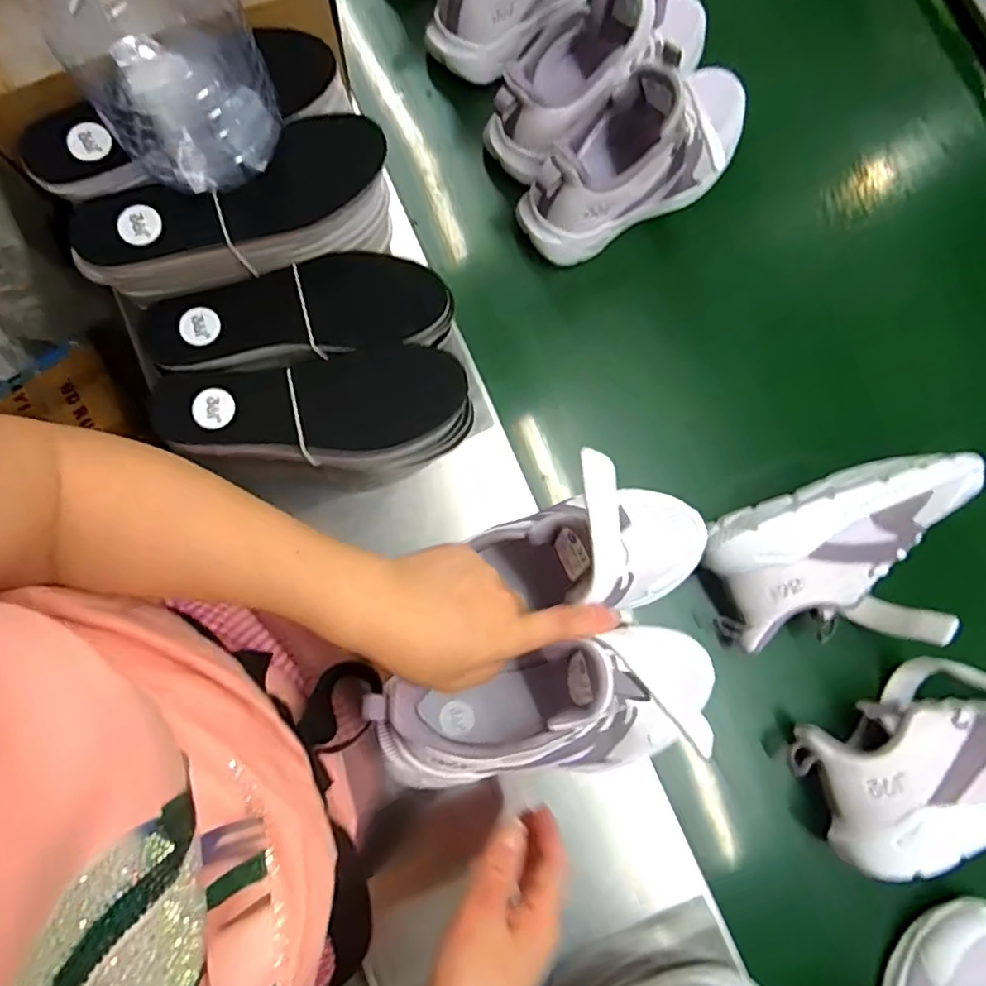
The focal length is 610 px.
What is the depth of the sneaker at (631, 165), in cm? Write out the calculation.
Edges: (543, 257), (731, 71)
Real size across the line of sight ≈ 21.5 cm
Apparent size = √((731 - 543)² + (257 - 71)²) = 264 px
Distance from the camera = focal length × real size / apparent size = 610 × 21.5 / 264 = 49.7 cm
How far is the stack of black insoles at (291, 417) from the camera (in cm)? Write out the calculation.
Edges: (154, 432), (471, 398)
Real size across the line of sight ≈ 22.8 cm
Apparent size = √((471 - 154)² + (432 - 398)²) = 319 px
Distance from the camera = focal length × real size / apparent size = 610 × 22.8 / 319 = 43.6 cm
